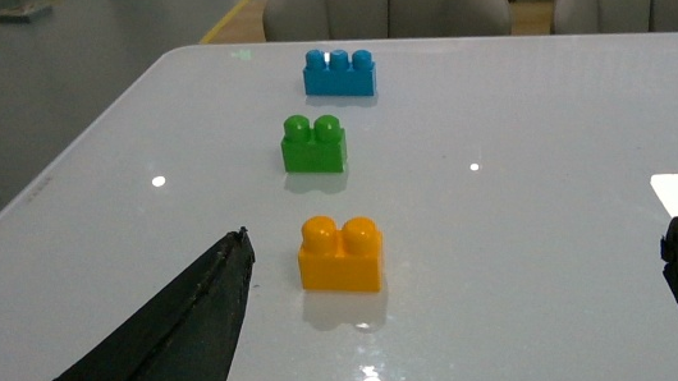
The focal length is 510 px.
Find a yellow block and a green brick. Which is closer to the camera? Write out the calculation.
Yellow block: at (340, 252), depth ≈ 39.5 cm
Green brick: at (314, 146), depth ≈ 53.4 cm
Depths: 39.5 < 53.4
Closer to the camera: yellow block
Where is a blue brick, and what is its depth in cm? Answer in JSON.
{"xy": [340, 70], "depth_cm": 68.5}
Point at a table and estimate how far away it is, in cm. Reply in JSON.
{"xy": [537, 123], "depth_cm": 63.8}
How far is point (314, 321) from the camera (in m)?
0.39
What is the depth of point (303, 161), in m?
0.55
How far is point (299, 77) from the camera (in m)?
0.78
